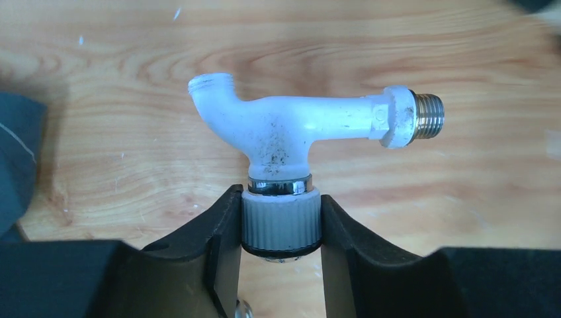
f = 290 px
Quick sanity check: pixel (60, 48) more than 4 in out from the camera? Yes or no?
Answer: Yes.
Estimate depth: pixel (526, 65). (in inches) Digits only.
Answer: 8.8
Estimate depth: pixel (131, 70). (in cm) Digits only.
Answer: 19.1
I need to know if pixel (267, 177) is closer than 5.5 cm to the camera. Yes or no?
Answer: No.
